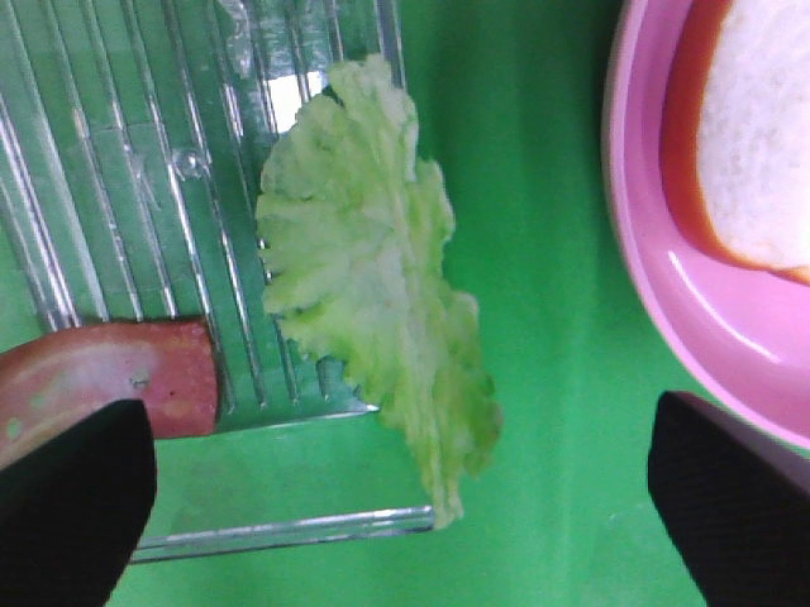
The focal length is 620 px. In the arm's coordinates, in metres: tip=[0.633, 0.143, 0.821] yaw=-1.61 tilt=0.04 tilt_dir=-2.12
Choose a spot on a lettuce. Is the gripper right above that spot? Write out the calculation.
Lettuce: pixel (356, 214)
Where the gripper would land: (391, 301)
Error right in the picture: about -0.010 m
Error up in the picture: about 0.026 m
Picture right, in the arm's axes = (cos(yaw), sin(yaw)) = (cos(-1.61), sin(-1.61)) = (-0.039, -0.999)
Picture up, in the arm's axes = (-sin(yaw), cos(yaw)) = (0.999, -0.039)
Move = error right * picture right + error up * picture up = -0.010 * (-0.039, -0.999) + 0.026 * (0.999, -0.039) = (0.026, 0.009) m
Goal = tip + move = (0.633, 0.143) + (0.026, 0.009) = (0.659, 0.152) m
Length of the move = sqrt(0.026^2 + 0.009^2) = 0.028 m
Lined up (within 0.02 m)? 0.028 >= 0.02, so no
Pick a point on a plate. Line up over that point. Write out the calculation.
Plate: pixel (735, 325)
Where the gripper would land: (391, 301)
Error right in the picture: about 0.107 m
Error up in the picture: about -0.010 m
Picture right, in the arm's axes = (cos(yaw), sin(yaw)) = (cos(-1.61), sin(-1.61)) = (-0.039, -0.999)
Picture up, in the arm's axes = (-sin(yaw), cos(yaw)) = (0.999, -0.039)
Move = error right * picture right + error up * picture up = 0.107 * (-0.039, -0.999) + (-0.010) * (0.999, -0.039) = (-0.014, -0.107) m
Goal = tip + move = (0.633, 0.143) + (-0.014, -0.107) = (0.619, 0.036) m
Length of the move = sqrt((-0.014)^2 + (-0.107)^2) = 0.108 m
Lined up before the move (within 0.02 m)? 0.108 >= 0.02, so no
